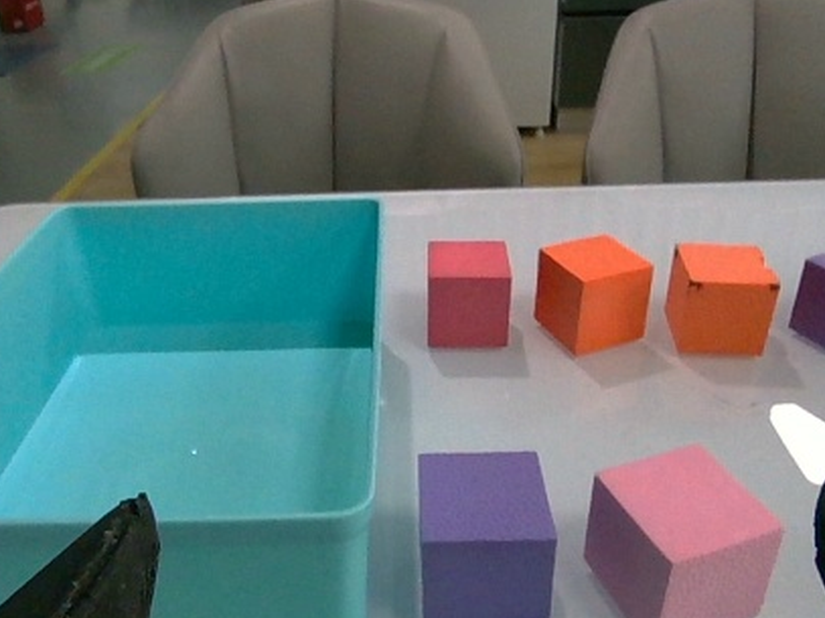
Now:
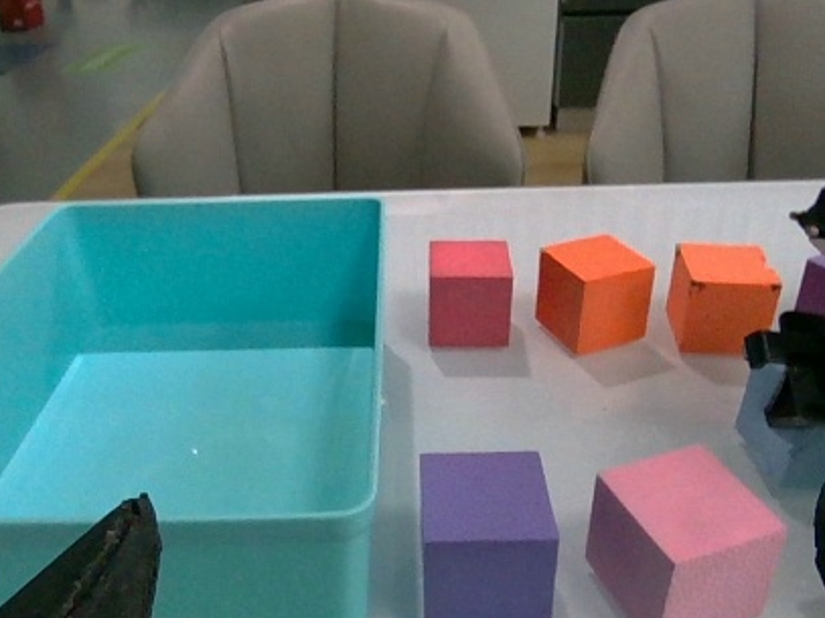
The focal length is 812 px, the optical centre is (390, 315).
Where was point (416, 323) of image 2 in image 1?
[415, 323]
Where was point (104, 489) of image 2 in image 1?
[103, 489]
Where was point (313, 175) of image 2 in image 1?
[312, 176]
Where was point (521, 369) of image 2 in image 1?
[520, 370]
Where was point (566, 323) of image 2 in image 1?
[565, 323]
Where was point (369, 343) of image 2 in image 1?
[368, 344]
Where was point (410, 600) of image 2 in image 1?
[409, 601]
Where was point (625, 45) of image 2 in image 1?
[624, 45]
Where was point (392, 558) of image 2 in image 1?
[390, 558]
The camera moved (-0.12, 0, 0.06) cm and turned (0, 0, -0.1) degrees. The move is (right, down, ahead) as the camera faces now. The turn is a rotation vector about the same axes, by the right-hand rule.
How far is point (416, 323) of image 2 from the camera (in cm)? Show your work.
Match in image 1: (415, 323)
Lens distortion: small
With the camera's turn undone = (415, 323) rotated by (0, 0, 0.1) degrees = (415, 323)
Disparity in x = 415 − 416 = -1 px, too small to triangulate
Depth by eye ≈ 63.0 cm
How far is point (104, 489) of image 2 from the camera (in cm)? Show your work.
Match in image 1: (103, 489)
Lens distortion: small
With the camera's turn undone = (103, 489) rotated by (0, 0, 0.1) degrees = (103, 488)
Disparity in x = 103 − 104 = -1 px, too small to triangulate
Depth by eye ≈ 47.4 cm
